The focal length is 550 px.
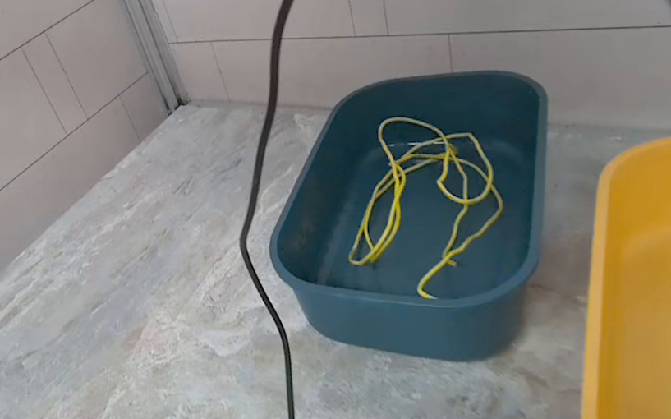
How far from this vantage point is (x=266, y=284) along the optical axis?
458 mm

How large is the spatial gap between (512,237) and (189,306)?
251 millimetres

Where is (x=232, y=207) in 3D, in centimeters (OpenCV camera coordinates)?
(-10.6, -0.1, 54.3)

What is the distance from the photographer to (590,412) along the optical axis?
0.901 ft

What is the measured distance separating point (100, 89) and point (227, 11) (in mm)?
201

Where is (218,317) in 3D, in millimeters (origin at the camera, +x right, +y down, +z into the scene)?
(-98, 82, 441)

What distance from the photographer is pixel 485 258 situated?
1.407ft

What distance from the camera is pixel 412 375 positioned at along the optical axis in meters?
0.378

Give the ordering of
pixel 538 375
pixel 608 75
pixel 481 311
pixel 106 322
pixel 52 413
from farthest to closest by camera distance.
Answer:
pixel 608 75 → pixel 106 322 → pixel 52 413 → pixel 538 375 → pixel 481 311

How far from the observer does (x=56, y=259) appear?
1.767 feet

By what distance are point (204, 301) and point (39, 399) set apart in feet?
0.491

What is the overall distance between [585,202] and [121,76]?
1.847 feet

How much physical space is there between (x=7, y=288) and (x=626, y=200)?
531 mm

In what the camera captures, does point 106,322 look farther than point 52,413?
Yes

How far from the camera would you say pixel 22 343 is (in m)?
0.457

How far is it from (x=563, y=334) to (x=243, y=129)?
0.395 m

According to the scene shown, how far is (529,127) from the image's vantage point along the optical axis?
477 millimetres

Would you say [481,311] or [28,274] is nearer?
[481,311]

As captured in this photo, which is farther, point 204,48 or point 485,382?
point 204,48

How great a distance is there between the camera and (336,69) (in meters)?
0.646

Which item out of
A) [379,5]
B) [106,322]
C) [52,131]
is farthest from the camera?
[52,131]

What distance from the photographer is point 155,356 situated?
0.420 metres

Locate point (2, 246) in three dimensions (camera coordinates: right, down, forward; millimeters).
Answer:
(-406, 44, 604)
